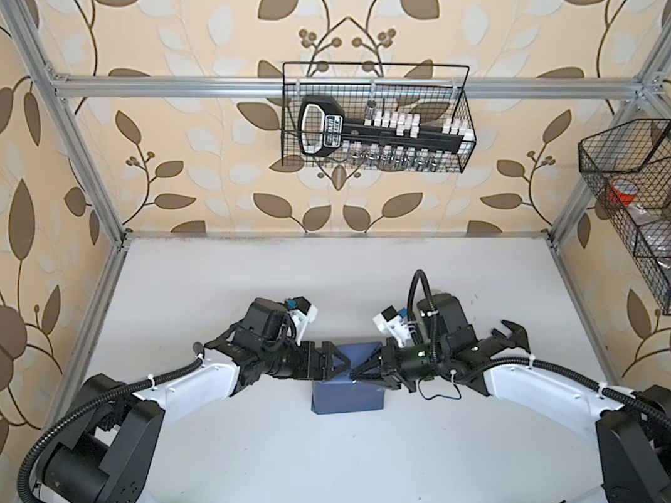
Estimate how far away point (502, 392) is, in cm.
61.7
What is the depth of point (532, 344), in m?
1.006
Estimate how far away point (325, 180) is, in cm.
113.2
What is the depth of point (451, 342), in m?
0.700
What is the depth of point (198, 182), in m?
1.137
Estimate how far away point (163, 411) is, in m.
0.478
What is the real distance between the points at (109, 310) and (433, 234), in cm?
85.1
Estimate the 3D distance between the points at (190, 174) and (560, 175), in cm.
89.5
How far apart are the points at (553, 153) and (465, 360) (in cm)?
67.1
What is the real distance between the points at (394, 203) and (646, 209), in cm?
52.8
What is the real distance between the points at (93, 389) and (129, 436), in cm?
6.7
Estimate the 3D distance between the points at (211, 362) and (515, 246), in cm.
91.7
